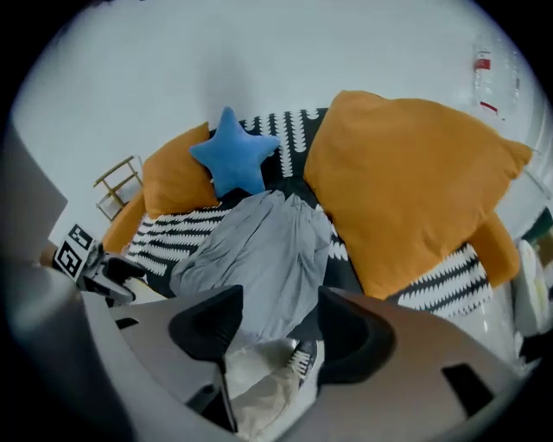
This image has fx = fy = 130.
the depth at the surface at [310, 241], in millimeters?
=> It's roughly 323mm from the lens.
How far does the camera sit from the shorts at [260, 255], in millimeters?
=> The depth is 344mm.
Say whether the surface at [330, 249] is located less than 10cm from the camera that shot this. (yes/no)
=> no
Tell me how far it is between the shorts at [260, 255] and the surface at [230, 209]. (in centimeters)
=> Roughly 27.6cm in a straight line.
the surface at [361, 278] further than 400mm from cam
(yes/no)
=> no
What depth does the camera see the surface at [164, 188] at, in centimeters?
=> It's roughly 53.5cm from the lens.
